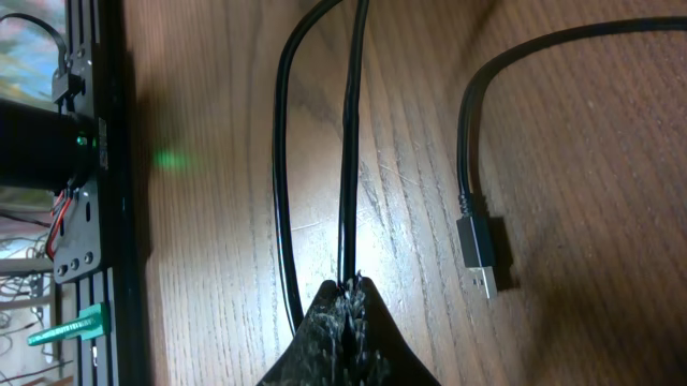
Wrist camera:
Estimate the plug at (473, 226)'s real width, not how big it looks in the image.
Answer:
0.5 in
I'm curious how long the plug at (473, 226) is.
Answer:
1.4 in
